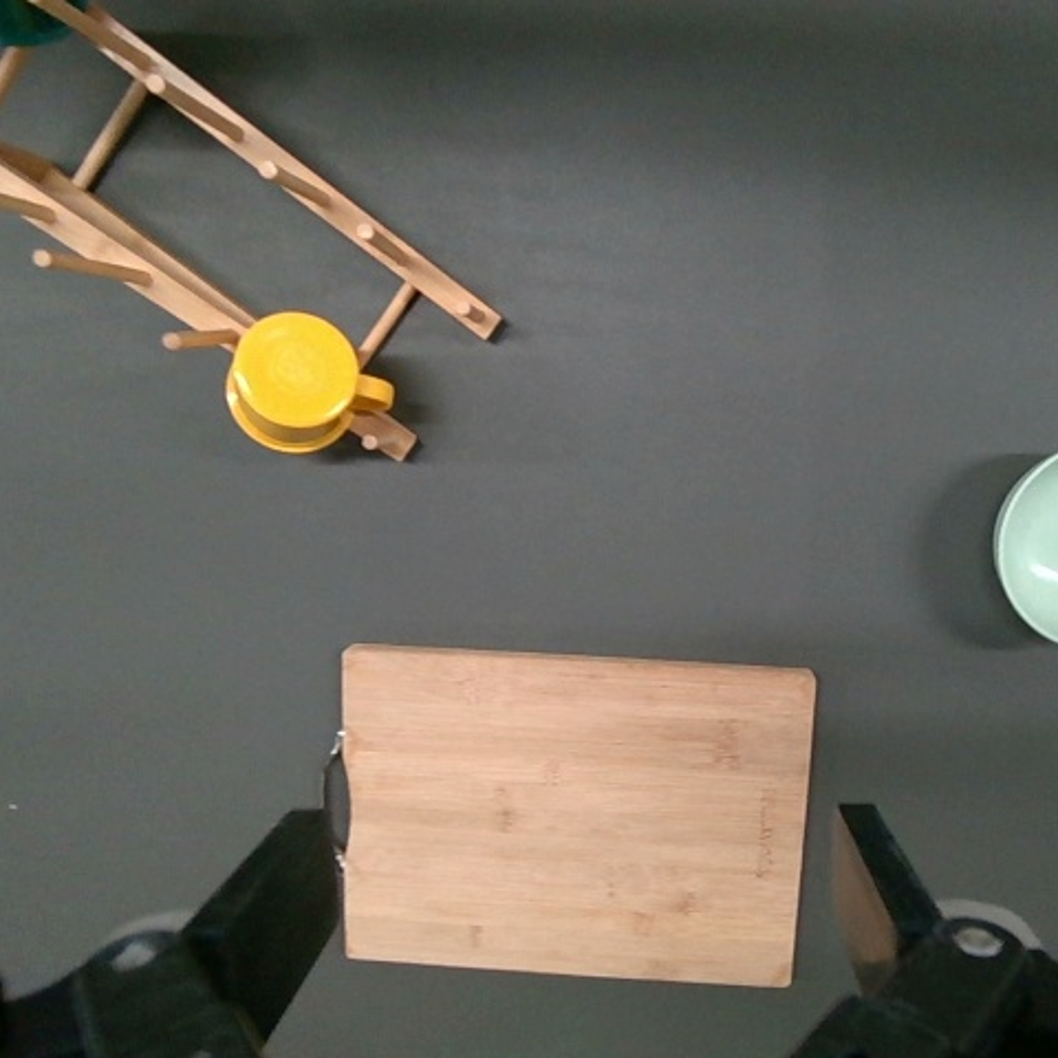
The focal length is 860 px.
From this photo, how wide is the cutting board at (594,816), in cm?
32.3 cm.
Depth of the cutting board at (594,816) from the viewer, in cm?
60.8 cm.
